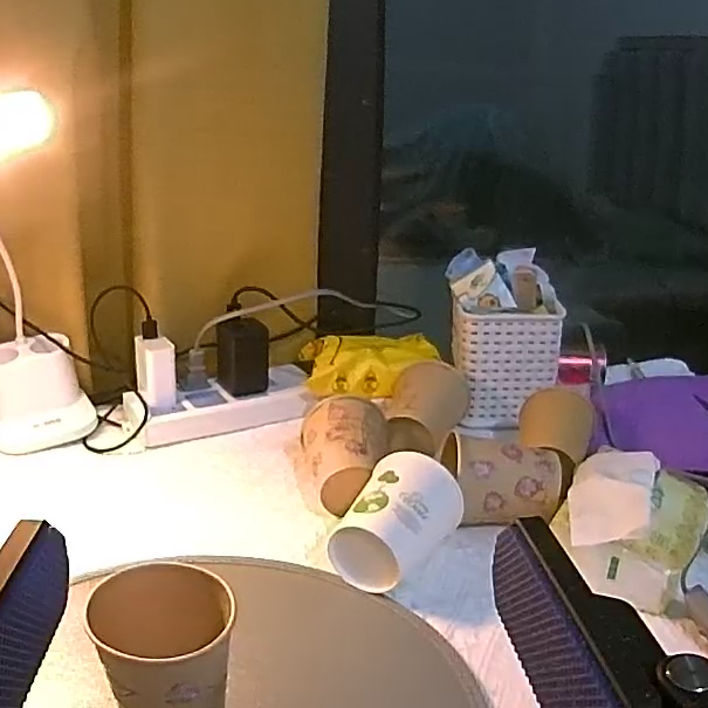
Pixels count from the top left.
- If the white cup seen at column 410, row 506 were packed so it is in the same image column as the white desk lamp, would that mean pushing it right?
- No
- To tow the white desk lamp closer to the centre of the photo, which side of it should the rope be tied to, right or left?
- Right
- If an outpainting tool extended the scene outward past the white power strip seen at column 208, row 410, away from the white cup, which border would grow, left or right?
- Left
- Suppose the image is a map with north at the top. Is the white desk lamp north of the white cup?
- Yes
- Trimming the image from the bottom edge upward, which of the white cup or the white desk lamp stays visible longer?
- The white desk lamp
- Under the convention that brightness falls off with distance from the lens in a depth image, which object shows up more dimly, the white cup or the white power strip?
- The white power strip
